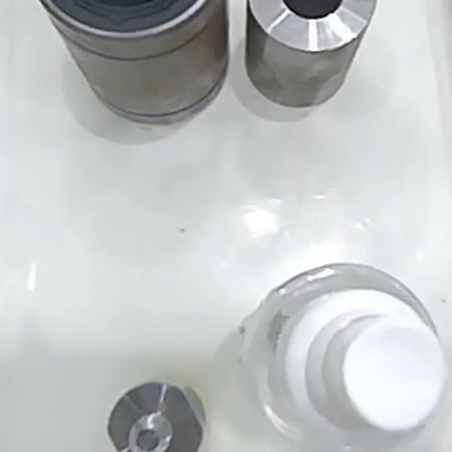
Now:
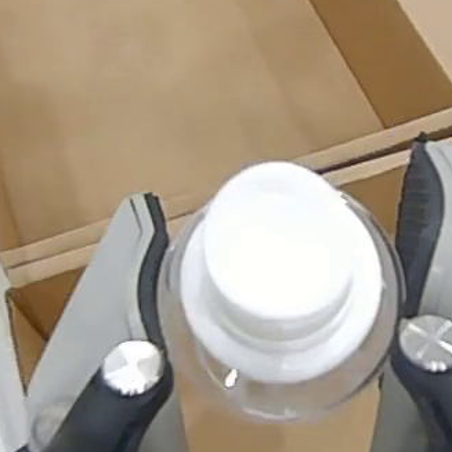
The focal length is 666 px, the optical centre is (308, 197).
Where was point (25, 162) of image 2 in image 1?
out of view
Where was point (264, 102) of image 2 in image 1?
out of view
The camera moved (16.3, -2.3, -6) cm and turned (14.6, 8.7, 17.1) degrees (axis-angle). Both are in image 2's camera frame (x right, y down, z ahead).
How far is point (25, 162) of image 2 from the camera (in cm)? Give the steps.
In image 1: out of view, so can't triangulate
Depth by eye ≈ 33.9 cm
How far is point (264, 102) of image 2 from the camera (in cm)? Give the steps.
In image 1: out of view, so can't triangulate
Depth by eye ≈ 37.5 cm
